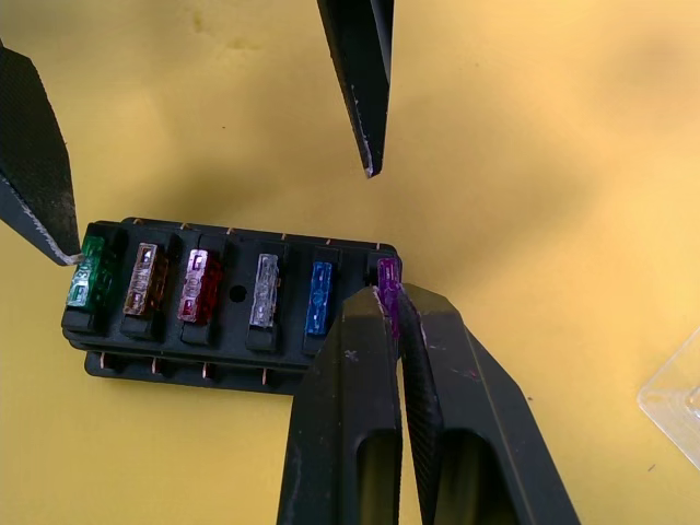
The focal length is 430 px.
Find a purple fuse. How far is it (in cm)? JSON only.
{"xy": [387, 267], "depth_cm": 12.5}
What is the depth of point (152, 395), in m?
0.137
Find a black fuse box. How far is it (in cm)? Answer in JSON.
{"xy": [224, 352], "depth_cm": 12.5}
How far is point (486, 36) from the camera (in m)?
0.184
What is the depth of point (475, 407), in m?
0.062
